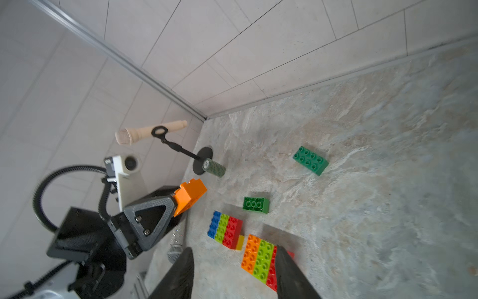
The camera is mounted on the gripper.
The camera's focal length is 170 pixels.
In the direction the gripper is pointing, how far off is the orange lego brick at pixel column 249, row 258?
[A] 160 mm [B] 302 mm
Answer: [A]
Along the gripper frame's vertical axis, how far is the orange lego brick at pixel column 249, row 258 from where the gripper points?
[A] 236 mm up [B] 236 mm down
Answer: [B]
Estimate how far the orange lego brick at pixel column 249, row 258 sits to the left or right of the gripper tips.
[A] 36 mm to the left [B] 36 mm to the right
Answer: [B]
